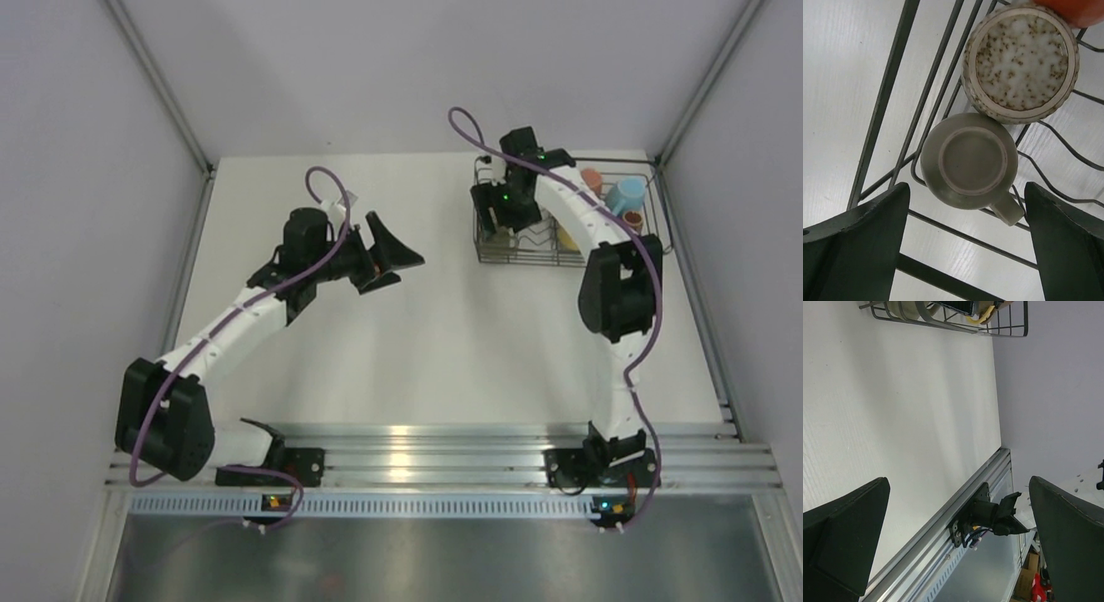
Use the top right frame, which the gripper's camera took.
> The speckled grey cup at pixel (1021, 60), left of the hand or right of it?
right
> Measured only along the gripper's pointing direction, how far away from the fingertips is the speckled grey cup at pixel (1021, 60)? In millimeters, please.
51
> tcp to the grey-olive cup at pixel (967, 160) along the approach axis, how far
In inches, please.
0.4
